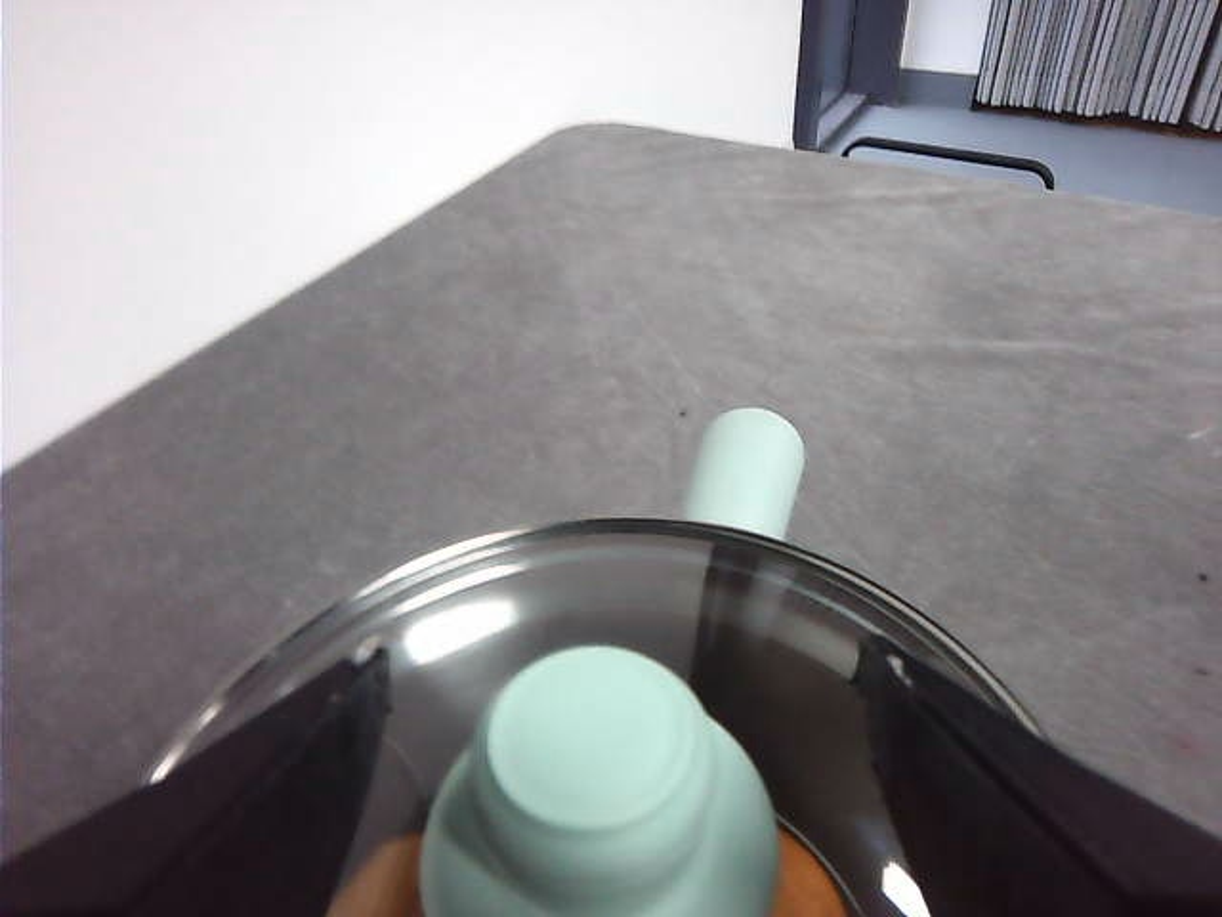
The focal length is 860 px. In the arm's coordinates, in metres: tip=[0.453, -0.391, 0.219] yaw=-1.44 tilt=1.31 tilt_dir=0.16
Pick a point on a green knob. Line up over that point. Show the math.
Green knob: at (600, 795)
Spot straight below the gripper: (632, 668)
Gap right in the image ~ -0.004 m
Gap up in the image ~ -0.022 m
Image right, in the arm's axes = (cos(yaw), sin(yaw)) = (cos(-1.44), sin(-1.44)) = (0.130, -0.991)
Image up, in the arm's axes = (-sin(yaw), cos(yaw)) = (0.991, 0.130)
Move = gap right * image right + gap up * image up = -0.004 * (0.130, -0.991) + (-0.022) * (0.991, 0.130) = (-0.022, 0.001) m
Goal = tip + move = (0.453, -0.391) + (-0.022, 0.001) = (0.431, -0.390) m
Distance to move = sqrt((-0.022)**2 + 0.001**2) = 0.022 m
Lined up to begin with (within 0.02 m)? 0.022 >= 0.02, so no
